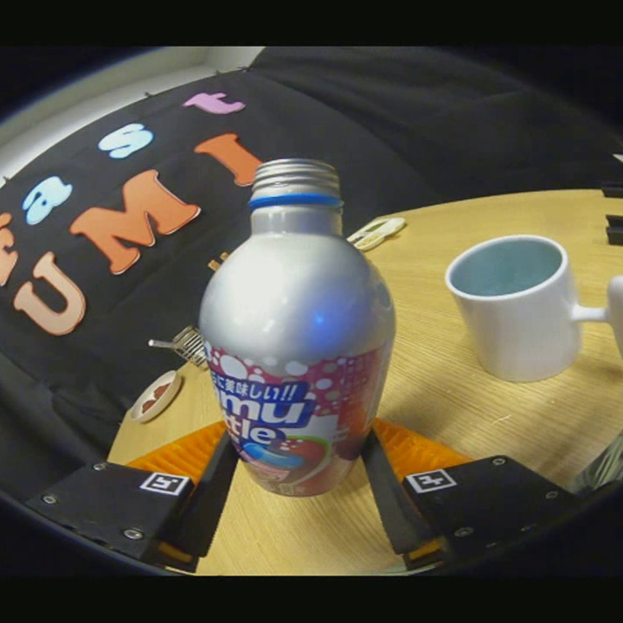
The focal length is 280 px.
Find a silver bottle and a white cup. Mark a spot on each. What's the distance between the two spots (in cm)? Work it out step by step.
Silver bottle: pixel (296, 317), depth ≈ 7.5 cm
White cup: pixel (508, 278), depth ≈ 15.1 cm
Offset in the image plane ≈ 15.5 cm
Depth offset = 15.1 − 7.5 = 7.6 cm
Distance = √(offset in the image plane² + depth offset²) = √(15.5² + 7.6²) = 17.3 cm
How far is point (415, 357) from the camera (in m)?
0.206
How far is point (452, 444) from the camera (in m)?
0.133
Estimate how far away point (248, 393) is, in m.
0.086
